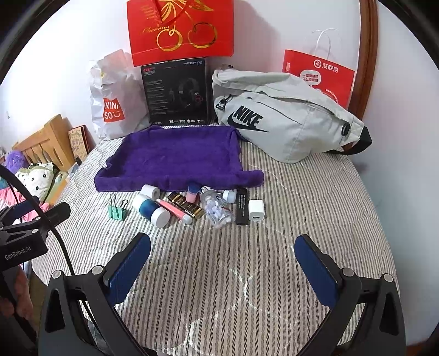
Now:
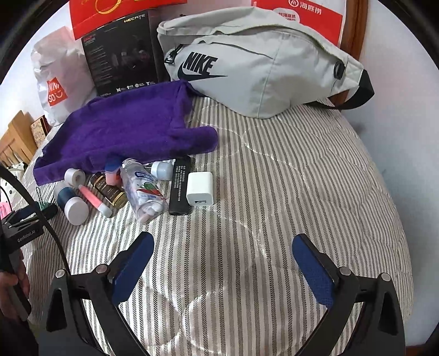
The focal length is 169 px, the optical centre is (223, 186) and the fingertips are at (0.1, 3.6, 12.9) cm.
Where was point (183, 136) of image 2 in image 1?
[243, 176]
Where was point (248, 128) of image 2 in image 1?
[281, 171]
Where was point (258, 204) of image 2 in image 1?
[288, 221]
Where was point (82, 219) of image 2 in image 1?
[164, 224]
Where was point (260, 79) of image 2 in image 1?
[292, 138]
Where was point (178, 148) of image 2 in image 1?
[239, 183]
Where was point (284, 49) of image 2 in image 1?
[310, 118]
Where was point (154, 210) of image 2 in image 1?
[226, 221]
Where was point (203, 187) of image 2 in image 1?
[260, 209]
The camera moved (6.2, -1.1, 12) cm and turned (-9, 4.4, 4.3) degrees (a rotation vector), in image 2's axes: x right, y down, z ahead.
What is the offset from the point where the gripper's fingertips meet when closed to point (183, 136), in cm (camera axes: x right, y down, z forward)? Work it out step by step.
Match in image 1: (243, 176)
Lens distortion: too large to triangulate
Depth ≈ 19.4 cm
Right of the camera ≈ -4.8 cm
Down from the camera ≈ -6.0 cm
From the fingertips = (right, down, depth) - fingertips = (-4.8, -6.0, 19.4) - (0.1, 3.6, 12.9) = (-4.9, -9.6, 6.5) cm
Is that point where the fingertips would close? no
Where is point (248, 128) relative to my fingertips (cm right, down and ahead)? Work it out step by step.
Match in image 1: (281, 171)
Lens distortion: too large to triangulate
Depth ≈ 26.2 cm
Right of the camera ≈ 4.2 cm
Down from the camera ≈ -9.4 cm
From the fingertips = (right, down, depth) - fingertips = (4.2, -9.4, 26.2) - (0.1, 3.6, 12.9) = (4.1, -13.0, 13.3) cm
Is that point where the fingertips would close? no
